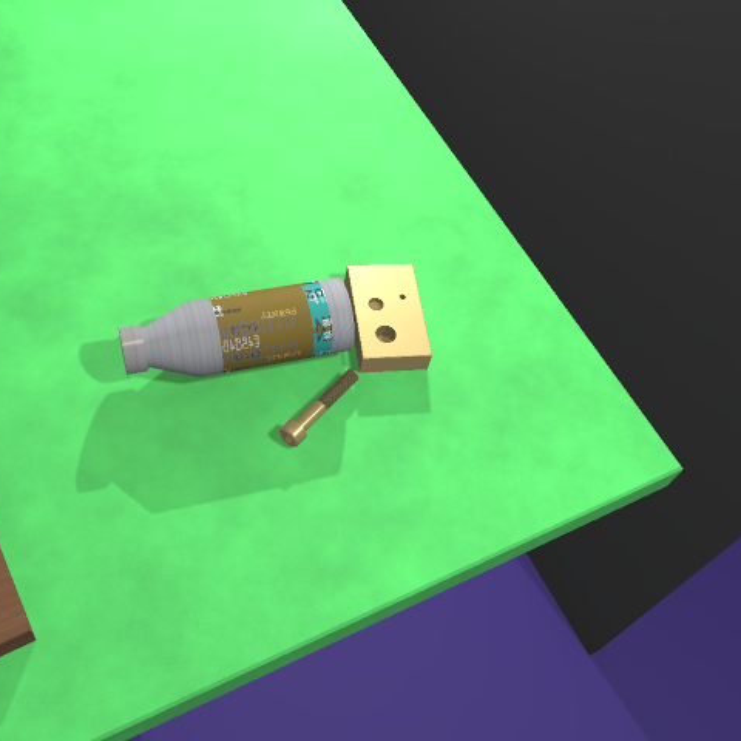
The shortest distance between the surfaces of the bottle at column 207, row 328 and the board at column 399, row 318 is 0.006 metres.
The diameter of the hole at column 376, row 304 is 0.011 metres.
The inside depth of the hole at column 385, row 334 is 0.013 metres.
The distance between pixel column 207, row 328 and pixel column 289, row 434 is 0.083 metres.
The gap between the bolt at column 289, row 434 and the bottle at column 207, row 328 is 0.012 metres.
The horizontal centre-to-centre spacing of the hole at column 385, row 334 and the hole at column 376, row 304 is 0.025 metres.
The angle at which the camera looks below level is 57 deg.
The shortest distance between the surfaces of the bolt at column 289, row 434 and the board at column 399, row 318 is 0.008 metres.
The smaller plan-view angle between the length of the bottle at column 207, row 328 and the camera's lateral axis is 17 deg.
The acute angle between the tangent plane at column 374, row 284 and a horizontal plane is 0 deg.
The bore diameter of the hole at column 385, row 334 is 0.014 metres.
